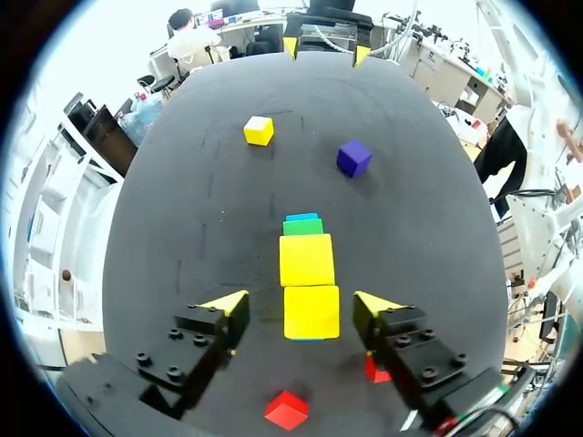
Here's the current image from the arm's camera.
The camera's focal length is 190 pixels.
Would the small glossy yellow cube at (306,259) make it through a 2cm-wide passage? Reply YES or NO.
NO
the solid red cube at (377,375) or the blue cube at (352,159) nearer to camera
the solid red cube
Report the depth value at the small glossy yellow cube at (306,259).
about 110mm
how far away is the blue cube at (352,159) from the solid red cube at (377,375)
about 234mm
